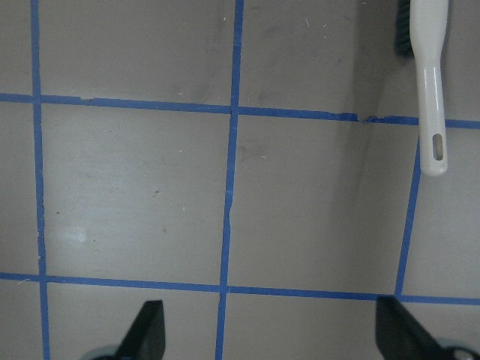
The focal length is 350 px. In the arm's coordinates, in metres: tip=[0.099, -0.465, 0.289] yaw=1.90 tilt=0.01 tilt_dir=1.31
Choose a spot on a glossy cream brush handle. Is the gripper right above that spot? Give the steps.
Glossy cream brush handle: pixel (429, 14)
Where the gripper would land: (251, 201)
Gap right in the picture ~ 0.187 m
Gap up in the picture ~ 0.202 m
Picture right, in the arm's axes = (cos(yaw), sin(yaw)) = (cos(1.90), sin(1.90)) = (-0.323, 0.946)
Picture up, in the arm's axes = (-sin(yaw), cos(yaw)) = (-0.946, -0.323)
Move = gap right * picture right + gap up * picture up = 0.187 * (-0.323, 0.946) + 0.202 * (-0.946, -0.323) = (-0.251, 0.112) m
New position = tip + move = (0.099, -0.465) + (-0.251, 0.112) = (-0.152, -0.353) m
Length of the move = sqrt((-0.251)**2 + 0.112**2) = 0.275 m
Lined up (within 0.02 m)? 0.275 >= 0.02, so no
